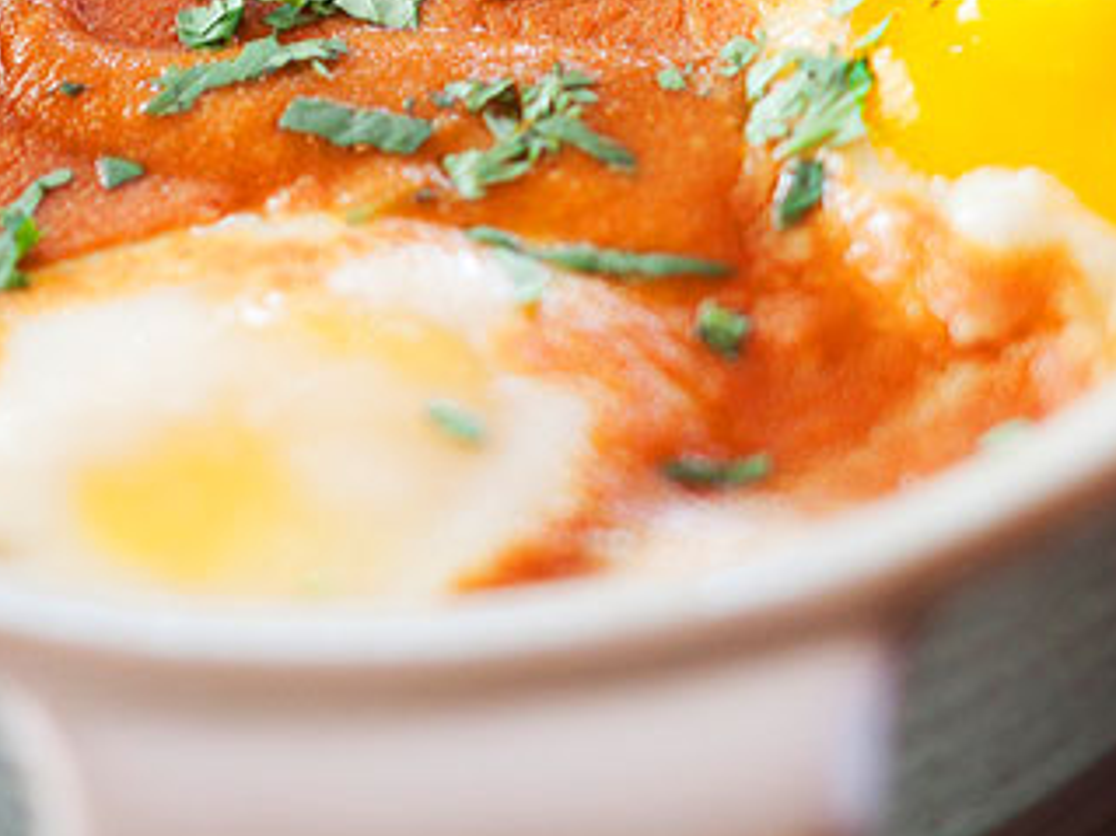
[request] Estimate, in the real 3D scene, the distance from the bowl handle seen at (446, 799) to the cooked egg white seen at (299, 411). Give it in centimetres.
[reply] My estimate is 4 cm.
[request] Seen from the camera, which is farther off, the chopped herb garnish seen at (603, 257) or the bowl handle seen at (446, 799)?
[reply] The chopped herb garnish is the farther one.
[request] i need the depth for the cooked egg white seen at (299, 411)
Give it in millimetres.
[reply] 271 mm or so.
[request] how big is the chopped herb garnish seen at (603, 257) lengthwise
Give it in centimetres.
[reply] Around 2 cm long.
